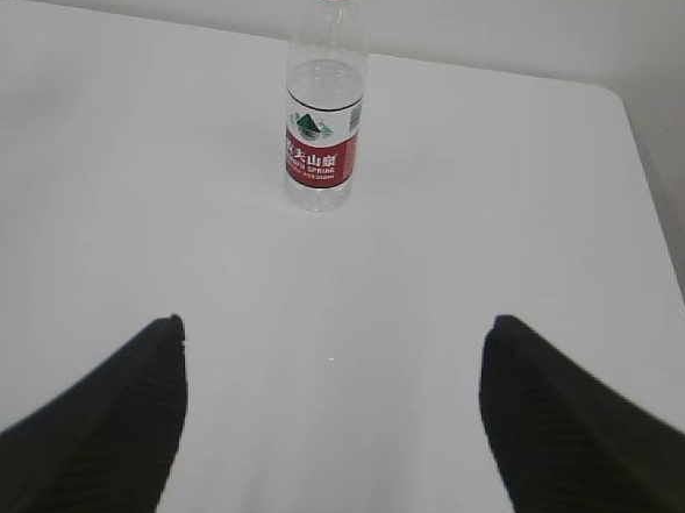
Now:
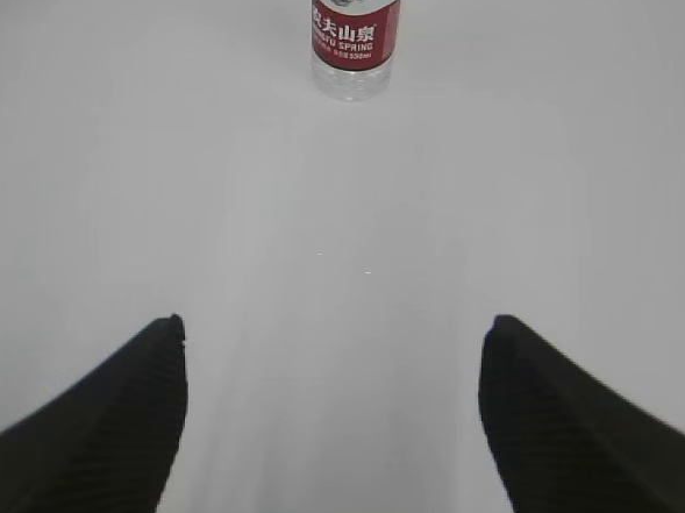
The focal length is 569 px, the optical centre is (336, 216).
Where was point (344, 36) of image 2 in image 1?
[312, 162]
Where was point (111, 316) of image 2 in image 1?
hidden
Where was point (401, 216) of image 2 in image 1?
[359, 309]
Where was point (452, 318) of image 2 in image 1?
[401, 396]
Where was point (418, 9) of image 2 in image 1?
[373, 136]
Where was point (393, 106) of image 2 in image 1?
[353, 216]
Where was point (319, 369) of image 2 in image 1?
[288, 442]
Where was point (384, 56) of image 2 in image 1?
[344, 177]
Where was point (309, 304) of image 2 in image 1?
[281, 385]
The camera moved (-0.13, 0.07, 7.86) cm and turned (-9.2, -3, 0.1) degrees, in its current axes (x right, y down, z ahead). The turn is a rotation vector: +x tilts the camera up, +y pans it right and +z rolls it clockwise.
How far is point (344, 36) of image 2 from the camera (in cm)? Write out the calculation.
Match in image 1: (312, 162)
Lens distortion: small
Corrected for the turn = (312, 162) rotated by (9.2, 3, -0.1) degrees = (341, 68)
Disparity in y = 68 - 36 = 32 px
Pixels from centre = 68 - 216 = -148 px
Depth = (focal length × move down - pixels from centre × move ahead) / disparity = (569 × 0.07 - (-148) × 7.86) / 32 = (39.83 - (-1163.28)) / 32 = 1203.11 / 32 = 37.6 cm
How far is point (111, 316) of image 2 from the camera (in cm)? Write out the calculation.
Match in image 1: hidden, so can't triangulate
Depth ≈ 33.9 cm
